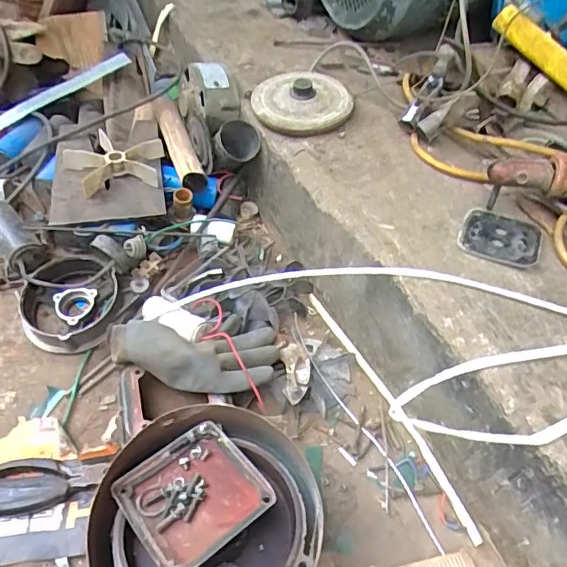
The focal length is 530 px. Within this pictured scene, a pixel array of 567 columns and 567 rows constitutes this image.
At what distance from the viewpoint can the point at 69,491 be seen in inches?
21.33

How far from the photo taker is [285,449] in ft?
1.688

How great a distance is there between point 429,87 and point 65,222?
1.731 ft

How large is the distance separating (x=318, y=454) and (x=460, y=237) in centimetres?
28.8

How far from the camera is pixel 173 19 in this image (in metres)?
1.002

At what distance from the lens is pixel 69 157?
76.8cm

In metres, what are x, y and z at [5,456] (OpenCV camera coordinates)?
(-0.303, 0.189, 0.574)

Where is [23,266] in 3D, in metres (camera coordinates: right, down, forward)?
(-0.345, -0.023, 0.700)

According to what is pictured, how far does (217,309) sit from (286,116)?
0.290 m

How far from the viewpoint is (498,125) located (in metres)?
0.702

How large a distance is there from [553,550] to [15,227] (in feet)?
2.404

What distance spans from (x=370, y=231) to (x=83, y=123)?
0.553 meters

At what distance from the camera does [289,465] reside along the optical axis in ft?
1.699

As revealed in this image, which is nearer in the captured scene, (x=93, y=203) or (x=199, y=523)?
(x=199, y=523)

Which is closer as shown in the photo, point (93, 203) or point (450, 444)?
point (450, 444)

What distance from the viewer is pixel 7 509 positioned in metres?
0.532

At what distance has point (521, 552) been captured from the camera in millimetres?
486

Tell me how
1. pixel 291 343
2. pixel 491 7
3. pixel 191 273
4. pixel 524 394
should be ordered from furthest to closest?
pixel 491 7 → pixel 191 273 → pixel 291 343 → pixel 524 394

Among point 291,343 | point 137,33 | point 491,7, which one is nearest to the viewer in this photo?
point 291,343

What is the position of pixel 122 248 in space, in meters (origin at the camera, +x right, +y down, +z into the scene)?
(-0.211, -0.046, 0.690)

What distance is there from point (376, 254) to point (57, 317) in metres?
0.423

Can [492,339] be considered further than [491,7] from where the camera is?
No

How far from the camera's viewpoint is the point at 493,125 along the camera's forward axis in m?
0.706
